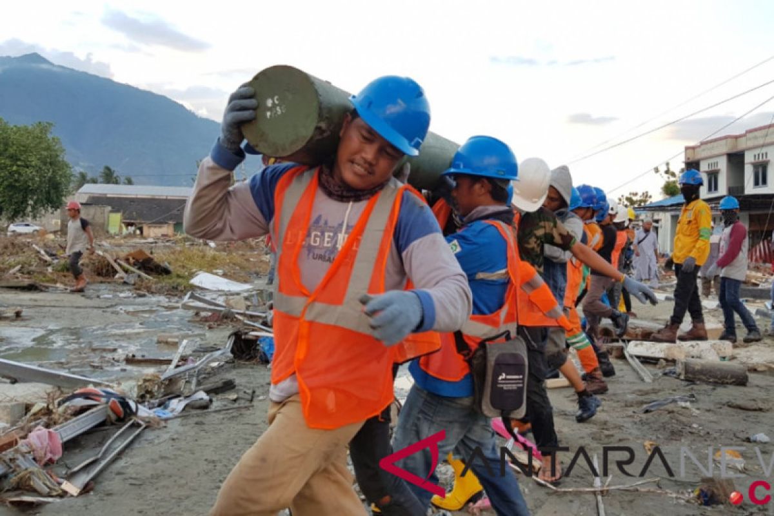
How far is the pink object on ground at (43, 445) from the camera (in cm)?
384.4
